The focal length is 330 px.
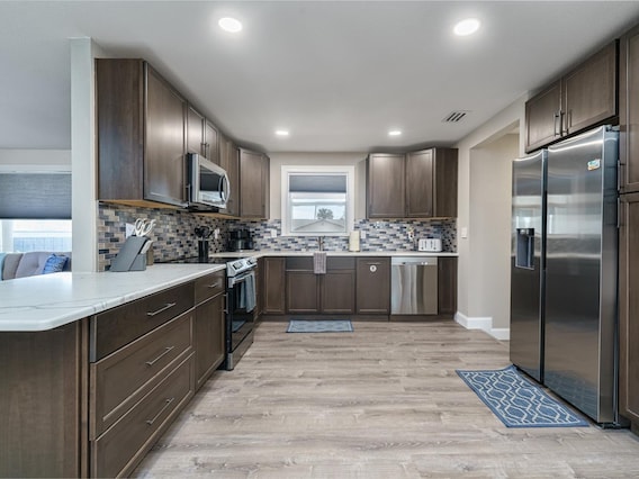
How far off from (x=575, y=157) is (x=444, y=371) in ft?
6.03

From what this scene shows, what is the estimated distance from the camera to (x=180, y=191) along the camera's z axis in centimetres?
262

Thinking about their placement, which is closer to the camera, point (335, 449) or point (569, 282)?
point (335, 449)

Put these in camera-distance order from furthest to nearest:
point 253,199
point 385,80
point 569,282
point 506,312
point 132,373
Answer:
point 253,199
point 506,312
point 385,80
point 569,282
point 132,373

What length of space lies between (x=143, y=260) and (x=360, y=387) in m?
1.77

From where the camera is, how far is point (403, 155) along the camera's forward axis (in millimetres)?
4407

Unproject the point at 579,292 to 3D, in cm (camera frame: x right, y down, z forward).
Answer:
(162, 33, 195)

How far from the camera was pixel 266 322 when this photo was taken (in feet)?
14.3

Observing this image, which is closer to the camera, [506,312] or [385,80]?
[385,80]

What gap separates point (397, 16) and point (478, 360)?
2.77 meters

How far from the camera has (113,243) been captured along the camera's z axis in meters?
2.32

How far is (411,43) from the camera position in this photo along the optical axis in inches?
78.4

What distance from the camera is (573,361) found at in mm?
2006

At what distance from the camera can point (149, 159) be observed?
7.10 ft

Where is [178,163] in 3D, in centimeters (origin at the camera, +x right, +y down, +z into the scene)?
(-109, -59, 258)

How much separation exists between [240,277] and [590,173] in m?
2.67

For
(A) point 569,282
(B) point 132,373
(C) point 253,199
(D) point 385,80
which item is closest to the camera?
(B) point 132,373

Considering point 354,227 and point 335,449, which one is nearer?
point 335,449

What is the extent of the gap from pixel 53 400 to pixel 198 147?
2317mm

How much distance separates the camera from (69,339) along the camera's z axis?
114 centimetres

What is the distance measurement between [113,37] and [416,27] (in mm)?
1825

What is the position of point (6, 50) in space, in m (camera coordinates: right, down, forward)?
(-2.04, -1.24, 2.22)

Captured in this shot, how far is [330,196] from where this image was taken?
485 centimetres
